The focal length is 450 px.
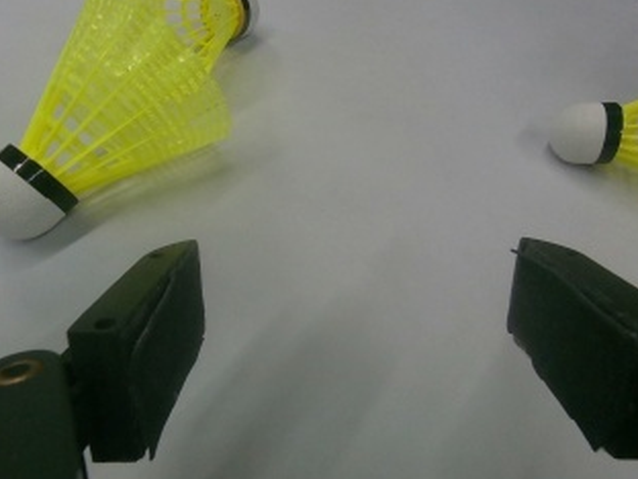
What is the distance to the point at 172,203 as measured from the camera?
163mm

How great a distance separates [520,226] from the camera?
0.578ft

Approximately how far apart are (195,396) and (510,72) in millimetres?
237

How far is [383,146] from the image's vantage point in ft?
0.65

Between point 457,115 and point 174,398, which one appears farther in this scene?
point 457,115

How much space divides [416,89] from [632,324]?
0.613 feet

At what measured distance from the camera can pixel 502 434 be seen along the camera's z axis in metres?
0.12

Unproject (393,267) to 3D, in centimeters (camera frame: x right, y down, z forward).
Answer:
(2.6, 1.0, 15.6)

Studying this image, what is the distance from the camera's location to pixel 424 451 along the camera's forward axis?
0.391 feet

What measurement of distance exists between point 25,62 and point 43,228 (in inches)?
4.49

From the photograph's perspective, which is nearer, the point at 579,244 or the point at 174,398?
the point at 174,398

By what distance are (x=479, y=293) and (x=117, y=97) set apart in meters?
0.13

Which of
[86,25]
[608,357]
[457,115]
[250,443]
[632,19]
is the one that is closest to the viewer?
[608,357]

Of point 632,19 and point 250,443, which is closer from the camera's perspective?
point 250,443

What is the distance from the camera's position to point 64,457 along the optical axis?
4.7 centimetres

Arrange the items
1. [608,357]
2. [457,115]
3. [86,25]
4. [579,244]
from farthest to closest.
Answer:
1. [457,115]
2. [579,244]
3. [86,25]
4. [608,357]

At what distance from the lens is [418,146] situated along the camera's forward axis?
0.20 metres

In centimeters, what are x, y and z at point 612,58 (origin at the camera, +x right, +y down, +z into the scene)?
(18.3, -11.3, 27.8)

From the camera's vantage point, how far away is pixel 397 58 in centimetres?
24.5

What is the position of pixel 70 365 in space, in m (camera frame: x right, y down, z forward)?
(-0.037, 0.019, 0.065)

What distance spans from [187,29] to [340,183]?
0.317ft

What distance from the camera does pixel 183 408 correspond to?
0.389ft

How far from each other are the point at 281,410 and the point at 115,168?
94 millimetres
